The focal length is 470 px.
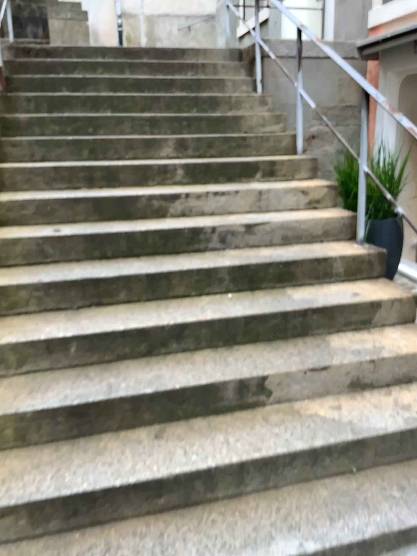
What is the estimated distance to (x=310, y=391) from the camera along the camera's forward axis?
2.17 m

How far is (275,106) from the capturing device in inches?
171

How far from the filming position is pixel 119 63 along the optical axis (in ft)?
15.3

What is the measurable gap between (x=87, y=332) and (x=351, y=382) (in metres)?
1.28

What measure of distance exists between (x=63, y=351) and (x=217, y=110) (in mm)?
2705

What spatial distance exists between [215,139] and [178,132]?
0.30 meters

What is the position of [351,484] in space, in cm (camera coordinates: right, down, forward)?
(59, 87, 191)

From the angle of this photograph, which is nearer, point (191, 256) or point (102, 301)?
point (102, 301)

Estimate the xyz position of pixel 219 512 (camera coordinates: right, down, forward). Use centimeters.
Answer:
(4, 91, 177)

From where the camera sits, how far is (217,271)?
2729 millimetres

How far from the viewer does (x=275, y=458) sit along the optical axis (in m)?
1.86

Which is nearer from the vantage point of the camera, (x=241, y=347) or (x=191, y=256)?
(x=241, y=347)

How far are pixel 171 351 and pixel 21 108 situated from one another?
263 centimetres

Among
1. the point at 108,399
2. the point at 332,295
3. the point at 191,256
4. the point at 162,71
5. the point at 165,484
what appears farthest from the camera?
the point at 162,71

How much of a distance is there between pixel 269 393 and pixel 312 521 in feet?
1.85

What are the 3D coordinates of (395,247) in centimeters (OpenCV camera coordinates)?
(145, -19, 361)

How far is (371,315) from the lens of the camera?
2.61m

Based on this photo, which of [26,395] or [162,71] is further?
[162,71]

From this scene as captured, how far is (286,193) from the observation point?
3.34 metres

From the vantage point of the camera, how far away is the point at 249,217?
311cm

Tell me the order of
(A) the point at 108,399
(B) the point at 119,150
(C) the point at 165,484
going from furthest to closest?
(B) the point at 119,150 > (A) the point at 108,399 > (C) the point at 165,484

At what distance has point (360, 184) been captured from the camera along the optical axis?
3.12 metres

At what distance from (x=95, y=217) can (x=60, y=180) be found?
46 cm
